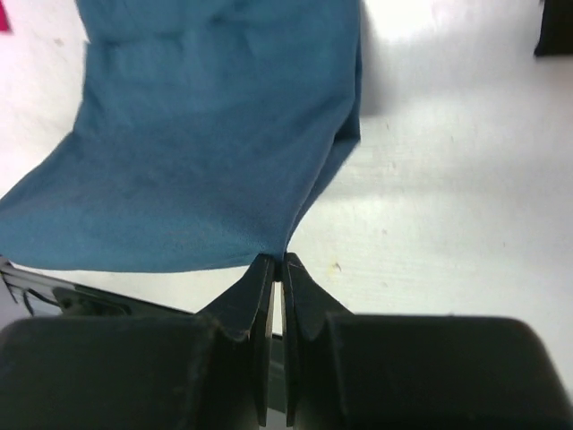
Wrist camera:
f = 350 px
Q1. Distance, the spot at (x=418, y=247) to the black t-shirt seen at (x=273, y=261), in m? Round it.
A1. I can't find the black t-shirt in this picture.

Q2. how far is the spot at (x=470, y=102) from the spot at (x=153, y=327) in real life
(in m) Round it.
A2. 0.25 m.

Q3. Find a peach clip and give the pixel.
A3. The camera can't see the peach clip from here.

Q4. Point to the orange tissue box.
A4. I can't answer that: there isn't an orange tissue box in the photo.

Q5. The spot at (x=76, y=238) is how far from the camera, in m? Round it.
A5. 0.24 m.

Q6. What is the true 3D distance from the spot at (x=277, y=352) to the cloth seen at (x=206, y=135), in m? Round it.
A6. 0.27 m.

